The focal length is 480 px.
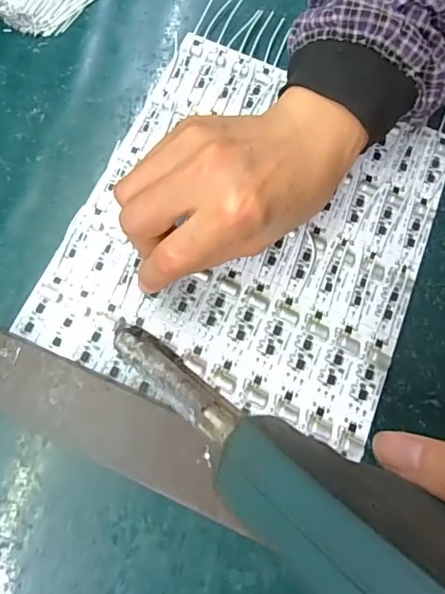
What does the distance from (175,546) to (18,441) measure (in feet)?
0.307

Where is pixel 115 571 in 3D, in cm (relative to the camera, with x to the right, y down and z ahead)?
(-5.2, 12.1, 26.5)

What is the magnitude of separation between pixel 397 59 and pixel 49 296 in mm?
231

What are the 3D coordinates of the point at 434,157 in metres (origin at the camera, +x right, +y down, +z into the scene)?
(0.136, -0.094, 0.303)

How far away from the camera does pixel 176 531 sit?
27.0 centimetres

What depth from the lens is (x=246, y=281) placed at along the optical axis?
0.286 m

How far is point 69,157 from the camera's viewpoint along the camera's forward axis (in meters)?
0.293

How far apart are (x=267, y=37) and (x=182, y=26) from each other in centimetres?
6.2

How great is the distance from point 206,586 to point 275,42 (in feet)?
1.041

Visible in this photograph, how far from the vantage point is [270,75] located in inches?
11.97

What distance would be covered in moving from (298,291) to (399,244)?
6.9cm

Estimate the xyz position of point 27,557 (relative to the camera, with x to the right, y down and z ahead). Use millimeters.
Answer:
(-93, 115, 263)

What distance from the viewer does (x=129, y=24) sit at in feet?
1.019

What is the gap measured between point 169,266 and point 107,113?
5.47 inches

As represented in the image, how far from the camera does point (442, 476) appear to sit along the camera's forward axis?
187mm

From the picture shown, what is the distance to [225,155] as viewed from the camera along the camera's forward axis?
20.8cm

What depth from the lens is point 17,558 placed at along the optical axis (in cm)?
26.2

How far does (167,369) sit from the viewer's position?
21.1cm
